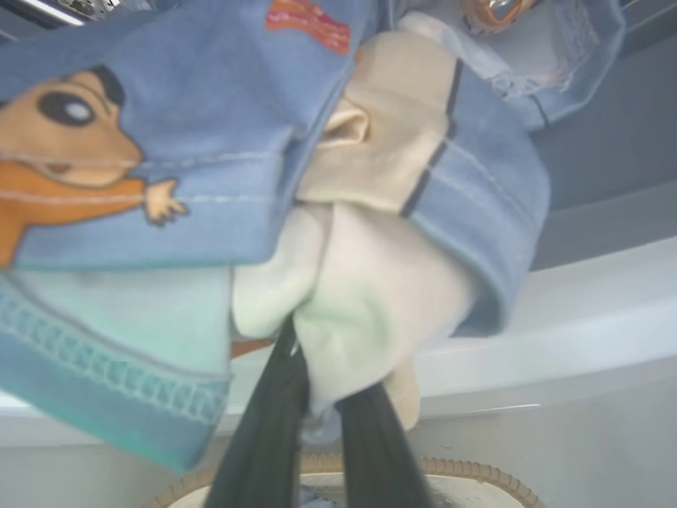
<question>how far between the spot at pixel (560, 252) and the spot at pixel (8, 454)
(Unit: millimeters)</question>
<answer>464 millimetres</answer>
<question>Estimate the distance that separates the spot at pixel (646, 20) and the spot at pixel (577, 346). (Unit: millimeters)</question>
<answer>118 millimetres</answer>
<question>What's the depth to the spot at pixel (609, 357), in millimeters?</question>
<answer>144 millimetres</answer>
<question>distance the spot at pixel (609, 357) and the spot at pixel (607, 365)
(Unit: millimeters)</question>
<answer>4 millimetres</answer>
<question>Distance of the spot at pixel (607, 365) from the lens, in millimeters?</question>
<answer>144 millimetres</answer>
<question>how about the spot at pixel (577, 346), is it farther than 400 millimetres from the camera
Yes or no?</question>
<answer>No</answer>
